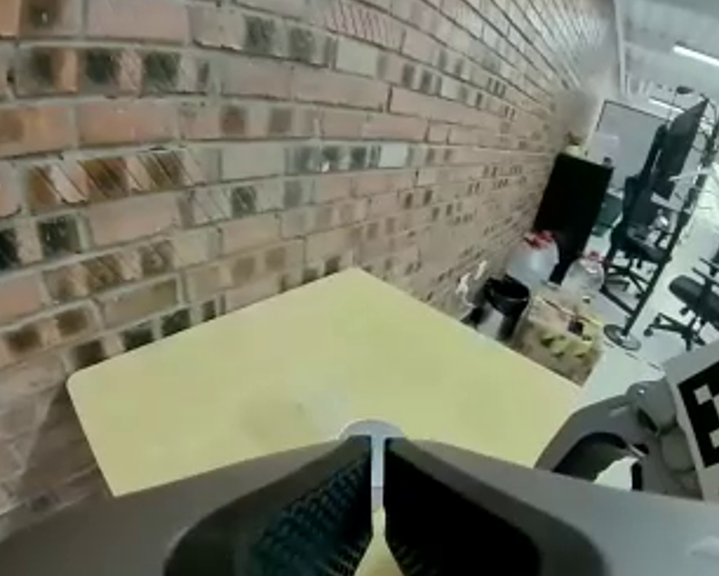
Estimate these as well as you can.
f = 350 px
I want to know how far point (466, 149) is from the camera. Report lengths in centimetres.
104.5 centimetres

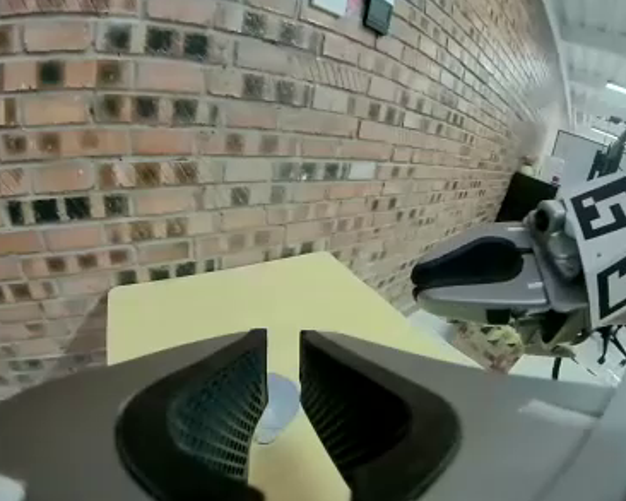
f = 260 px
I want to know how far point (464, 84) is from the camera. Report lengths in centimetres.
87.4 centimetres

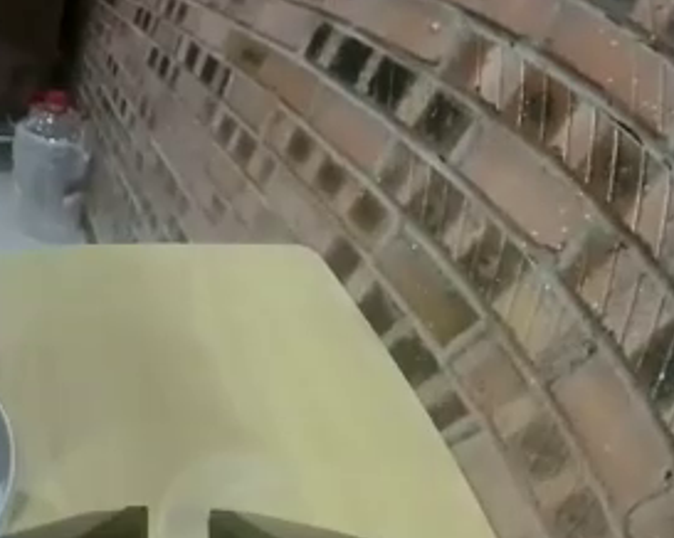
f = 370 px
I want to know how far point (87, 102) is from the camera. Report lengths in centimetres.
113.2 centimetres

